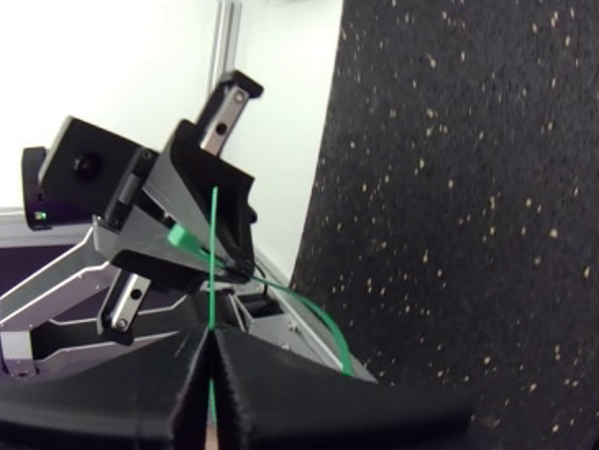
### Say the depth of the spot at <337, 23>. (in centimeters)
44.9 centimeters

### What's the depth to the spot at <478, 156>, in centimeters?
29.7 centimeters

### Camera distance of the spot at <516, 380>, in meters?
0.260 meters

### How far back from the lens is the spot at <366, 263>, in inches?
16.7 inches

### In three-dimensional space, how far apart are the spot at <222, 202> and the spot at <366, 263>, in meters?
0.278 meters

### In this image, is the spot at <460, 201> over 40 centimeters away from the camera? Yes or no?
no

